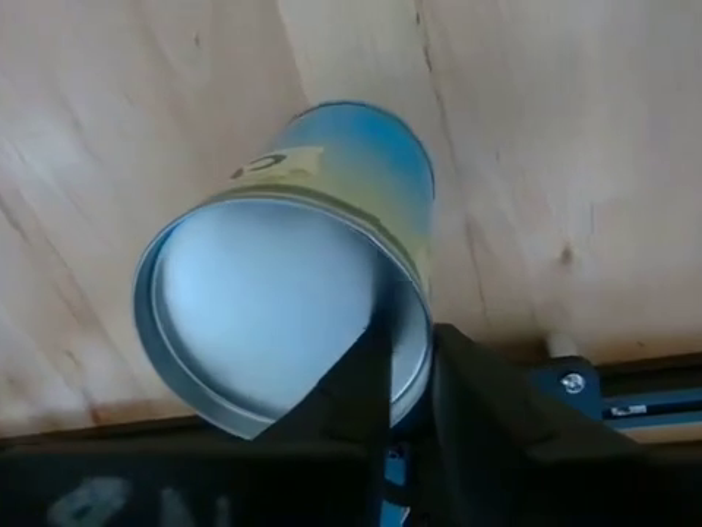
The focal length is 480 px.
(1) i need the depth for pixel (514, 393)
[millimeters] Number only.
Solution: 68
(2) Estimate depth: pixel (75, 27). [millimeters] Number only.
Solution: 174
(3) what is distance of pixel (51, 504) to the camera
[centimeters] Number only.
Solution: 3.5
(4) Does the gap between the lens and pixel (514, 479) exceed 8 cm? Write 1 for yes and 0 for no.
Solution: 0
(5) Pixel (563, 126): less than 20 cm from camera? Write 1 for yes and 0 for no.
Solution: 1
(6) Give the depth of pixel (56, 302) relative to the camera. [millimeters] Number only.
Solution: 243
